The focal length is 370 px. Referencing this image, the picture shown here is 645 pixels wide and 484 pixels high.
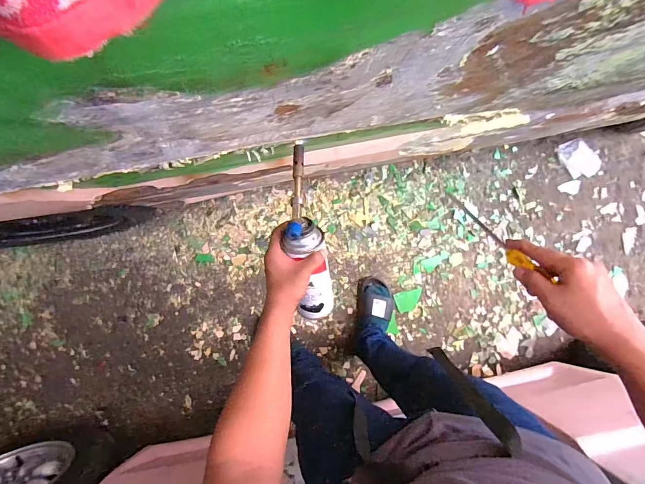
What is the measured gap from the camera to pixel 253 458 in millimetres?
387

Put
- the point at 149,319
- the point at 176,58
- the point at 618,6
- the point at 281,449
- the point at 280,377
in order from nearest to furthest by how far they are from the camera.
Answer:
the point at 176,58 < the point at 618,6 < the point at 281,449 < the point at 280,377 < the point at 149,319

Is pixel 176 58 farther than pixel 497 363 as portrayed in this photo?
No

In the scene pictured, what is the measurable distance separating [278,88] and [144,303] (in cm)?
105.6

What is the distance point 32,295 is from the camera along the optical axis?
45.69 inches

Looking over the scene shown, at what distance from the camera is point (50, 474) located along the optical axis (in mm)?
949

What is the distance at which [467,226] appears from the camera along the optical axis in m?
1.26

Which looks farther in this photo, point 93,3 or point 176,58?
point 176,58

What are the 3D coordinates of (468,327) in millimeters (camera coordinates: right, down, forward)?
(494, 290, 1281)

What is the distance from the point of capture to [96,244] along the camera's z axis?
116.1 cm

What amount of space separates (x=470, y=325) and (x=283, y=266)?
96.5 cm

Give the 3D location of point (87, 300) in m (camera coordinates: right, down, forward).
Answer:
(-0.768, 0.192, 1.181)

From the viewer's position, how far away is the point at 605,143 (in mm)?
1290

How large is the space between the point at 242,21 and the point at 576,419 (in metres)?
1.27

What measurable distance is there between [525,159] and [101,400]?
1604 millimetres

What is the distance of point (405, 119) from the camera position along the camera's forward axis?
53.5cm

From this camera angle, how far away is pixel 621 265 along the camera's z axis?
1319 millimetres

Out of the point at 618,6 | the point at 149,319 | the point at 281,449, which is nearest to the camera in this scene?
the point at 618,6

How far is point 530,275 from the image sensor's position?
427mm

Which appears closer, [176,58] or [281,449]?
[176,58]

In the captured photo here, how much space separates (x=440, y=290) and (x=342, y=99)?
984 mm

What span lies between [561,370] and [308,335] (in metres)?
0.74

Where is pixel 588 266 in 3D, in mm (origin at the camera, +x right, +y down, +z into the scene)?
(273, 25, 394)
